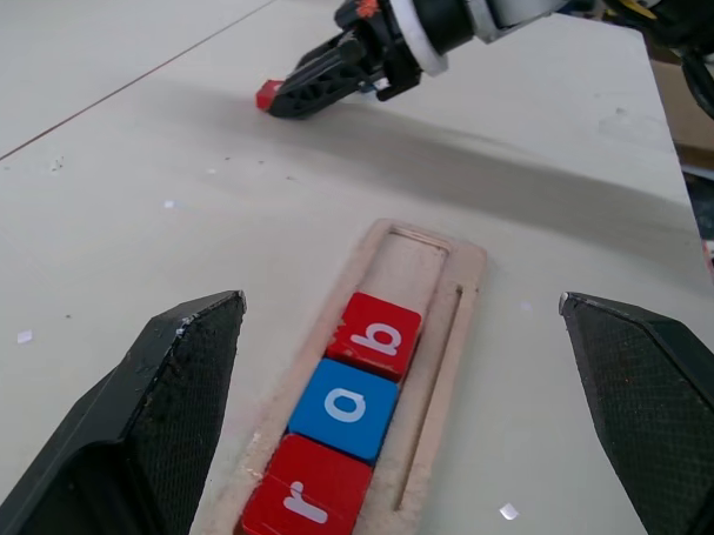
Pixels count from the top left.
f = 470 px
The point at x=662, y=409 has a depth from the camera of 6.9 cm.
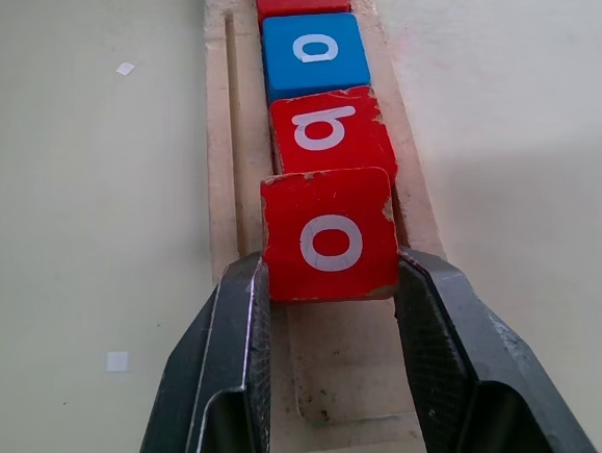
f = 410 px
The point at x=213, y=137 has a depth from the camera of 11.6 cm.
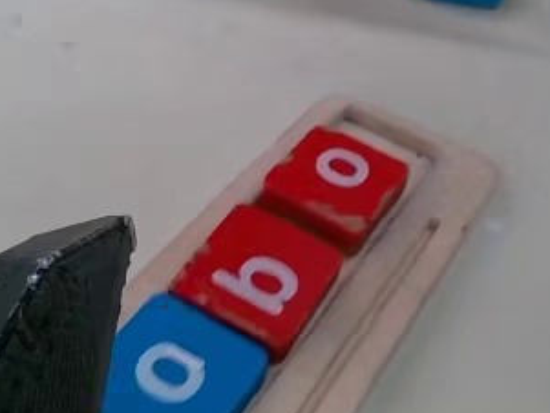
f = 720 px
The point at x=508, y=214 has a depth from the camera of 19.6 cm.
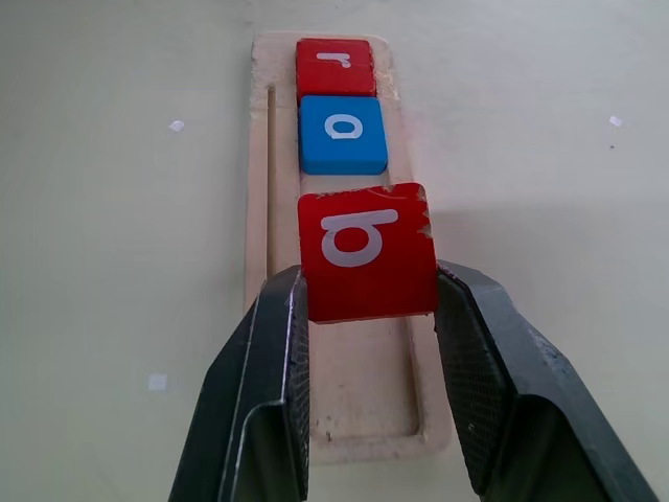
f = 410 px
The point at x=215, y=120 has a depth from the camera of 15.2 cm.
